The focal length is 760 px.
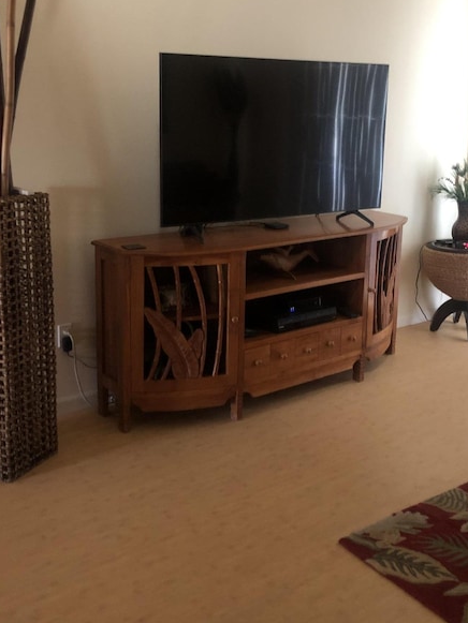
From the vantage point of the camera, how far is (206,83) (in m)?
2.95

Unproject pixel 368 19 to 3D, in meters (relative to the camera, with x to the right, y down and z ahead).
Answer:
(0.70, -1.52, 3.82)

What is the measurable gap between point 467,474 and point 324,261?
129cm

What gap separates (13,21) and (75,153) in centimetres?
68

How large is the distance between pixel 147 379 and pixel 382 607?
131 centimetres

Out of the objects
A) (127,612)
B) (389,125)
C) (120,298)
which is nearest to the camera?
(127,612)

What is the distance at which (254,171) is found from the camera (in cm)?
319

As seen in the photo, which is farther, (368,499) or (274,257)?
(274,257)

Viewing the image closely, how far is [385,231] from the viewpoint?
11.6ft

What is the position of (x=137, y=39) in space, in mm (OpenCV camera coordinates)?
(-393, -1114, 3044)

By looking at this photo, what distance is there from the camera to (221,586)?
2.14 metres

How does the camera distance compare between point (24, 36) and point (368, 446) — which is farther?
point (368, 446)

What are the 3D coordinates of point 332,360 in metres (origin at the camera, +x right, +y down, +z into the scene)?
(0.45, 0.22, 3.46)

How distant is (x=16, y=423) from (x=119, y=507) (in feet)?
1.53

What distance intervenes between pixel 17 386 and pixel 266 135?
1438 mm

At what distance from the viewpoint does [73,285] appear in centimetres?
313

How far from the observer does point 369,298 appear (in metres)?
3.55

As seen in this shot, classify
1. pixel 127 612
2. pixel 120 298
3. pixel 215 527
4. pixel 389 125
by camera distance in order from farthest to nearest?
pixel 389 125
pixel 120 298
pixel 215 527
pixel 127 612

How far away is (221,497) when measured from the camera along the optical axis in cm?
259

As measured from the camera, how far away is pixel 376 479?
8.82ft

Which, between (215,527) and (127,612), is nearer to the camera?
(127,612)

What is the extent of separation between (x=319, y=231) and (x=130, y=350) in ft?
3.32

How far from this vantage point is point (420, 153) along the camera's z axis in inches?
168
